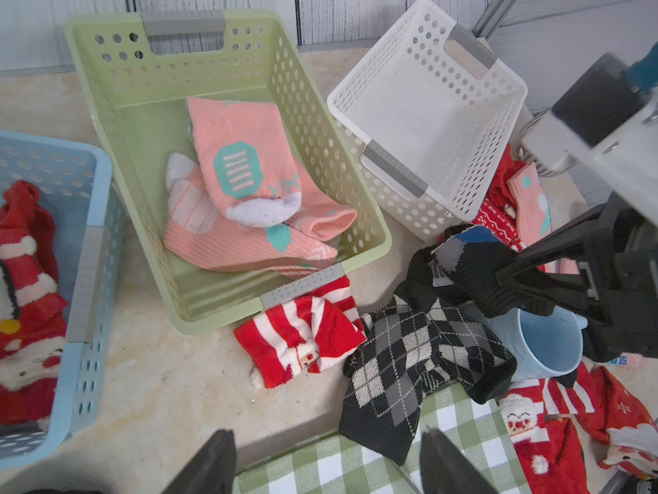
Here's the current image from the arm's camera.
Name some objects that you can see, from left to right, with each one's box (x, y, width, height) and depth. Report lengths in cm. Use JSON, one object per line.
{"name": "green plastic basket", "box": [65, 9, 326, 325], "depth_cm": 32.0}
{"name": "pink sock", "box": [164, 155, 173, 123], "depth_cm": 29.3}
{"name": "pink sock", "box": [187, 97, 115, 131], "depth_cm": 28.1}
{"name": "red christmas sock", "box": [234, 280, 132, 108], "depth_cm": 29.3}
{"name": "pink sock", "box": [286, 159, 71, 82], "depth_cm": 28.1}
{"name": "white plastic basket", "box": [328, 0, 199, 240], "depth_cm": 47.8}
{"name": "light blue mug", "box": [460, 303, 128, 78], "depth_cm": 34.5}

